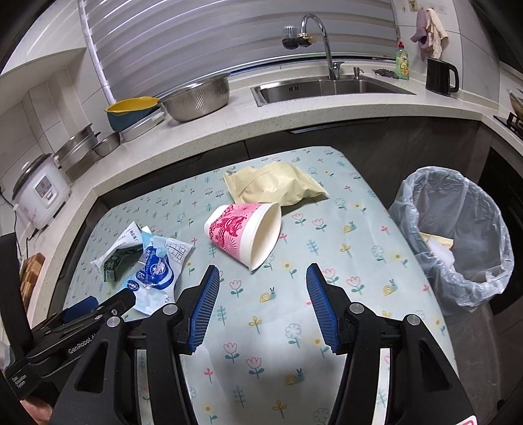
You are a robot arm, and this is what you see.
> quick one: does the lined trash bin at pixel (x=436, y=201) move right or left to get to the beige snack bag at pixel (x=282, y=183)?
left
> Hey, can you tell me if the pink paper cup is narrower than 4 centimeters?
no
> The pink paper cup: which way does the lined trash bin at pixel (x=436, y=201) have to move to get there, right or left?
left
